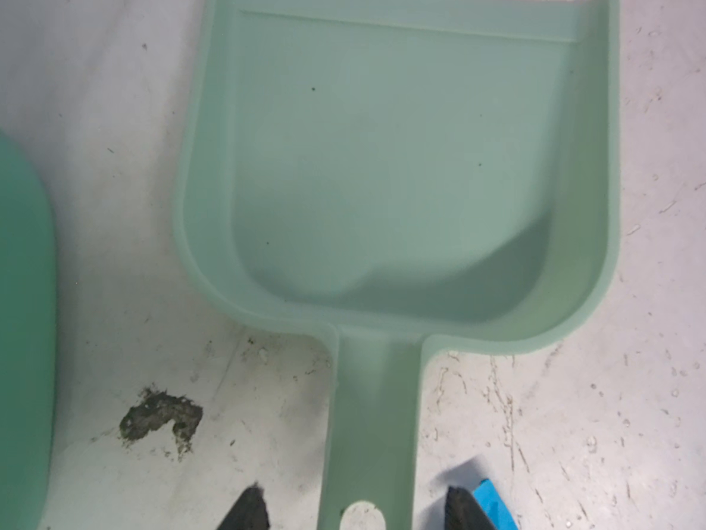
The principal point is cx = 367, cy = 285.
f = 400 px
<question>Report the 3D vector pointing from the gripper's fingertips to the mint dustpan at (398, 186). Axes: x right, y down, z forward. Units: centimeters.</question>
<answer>(1.6, -8.5, 5.9)</answer>
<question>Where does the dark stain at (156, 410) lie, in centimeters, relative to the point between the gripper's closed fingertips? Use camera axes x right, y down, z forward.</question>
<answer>(-7.7, -0.6, 6.0)</answer>
